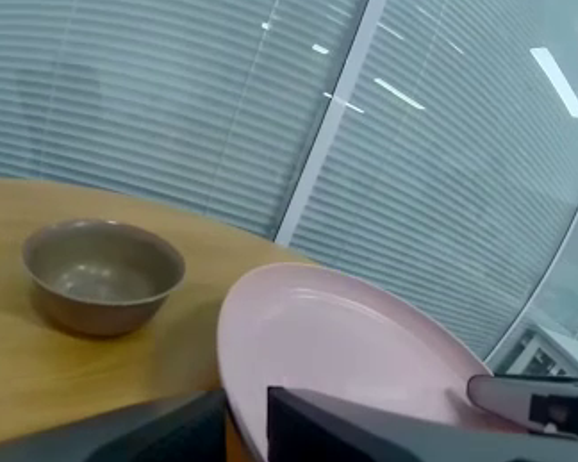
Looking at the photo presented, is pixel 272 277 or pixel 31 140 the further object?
pixel 31 140

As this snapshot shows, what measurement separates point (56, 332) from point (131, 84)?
0.450 metres

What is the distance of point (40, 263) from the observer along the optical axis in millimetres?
138

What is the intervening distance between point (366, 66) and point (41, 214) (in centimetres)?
58.2

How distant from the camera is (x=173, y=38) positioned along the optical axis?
397 millimetres

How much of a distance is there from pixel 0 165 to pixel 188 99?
0.422 meters

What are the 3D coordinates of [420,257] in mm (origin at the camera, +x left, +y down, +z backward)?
(-336, 63, -668)

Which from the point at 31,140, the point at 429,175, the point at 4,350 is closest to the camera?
the point at 4,350

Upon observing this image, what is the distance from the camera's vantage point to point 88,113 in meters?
0.395

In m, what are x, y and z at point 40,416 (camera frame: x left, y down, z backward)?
(0.120, 0.091, -0.078)

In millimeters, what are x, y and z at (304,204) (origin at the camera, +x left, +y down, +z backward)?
(-31, -54, -541)

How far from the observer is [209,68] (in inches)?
16.99

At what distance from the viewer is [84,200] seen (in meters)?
0.321

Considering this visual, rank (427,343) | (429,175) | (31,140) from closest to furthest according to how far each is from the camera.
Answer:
(427,343) → (31,140) → (429,175)

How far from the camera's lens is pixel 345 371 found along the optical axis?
0.178 m

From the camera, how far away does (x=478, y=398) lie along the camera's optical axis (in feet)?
0.588

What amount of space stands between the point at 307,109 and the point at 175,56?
0.843ft

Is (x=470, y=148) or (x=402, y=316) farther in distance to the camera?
(x=470, y=148)

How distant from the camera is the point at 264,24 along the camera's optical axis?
0.428 m

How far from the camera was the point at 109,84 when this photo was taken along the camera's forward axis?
39.1cm

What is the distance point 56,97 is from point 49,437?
1.899 ft

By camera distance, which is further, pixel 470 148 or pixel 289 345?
pixel 470 148

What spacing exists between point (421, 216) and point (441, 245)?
0.115m
